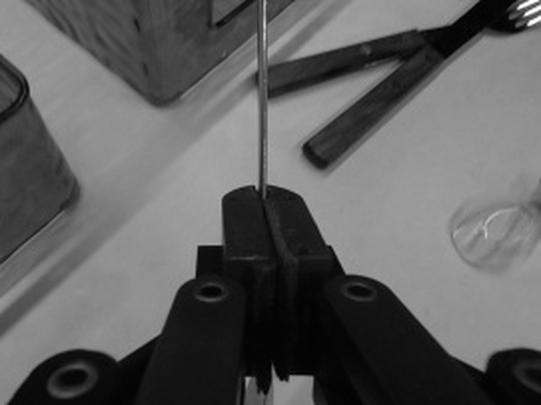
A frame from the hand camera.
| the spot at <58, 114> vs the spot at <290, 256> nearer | the spot at <290, 256> |
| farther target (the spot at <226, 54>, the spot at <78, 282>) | the spot at <226, 54> |
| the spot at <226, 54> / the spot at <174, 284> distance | 13 cm |
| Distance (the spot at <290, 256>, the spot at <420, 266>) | 14 cm |
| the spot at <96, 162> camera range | 20 cm |
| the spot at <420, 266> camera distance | 20 cm |
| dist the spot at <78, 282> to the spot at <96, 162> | 6 cm |
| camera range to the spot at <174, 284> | 19 cm |
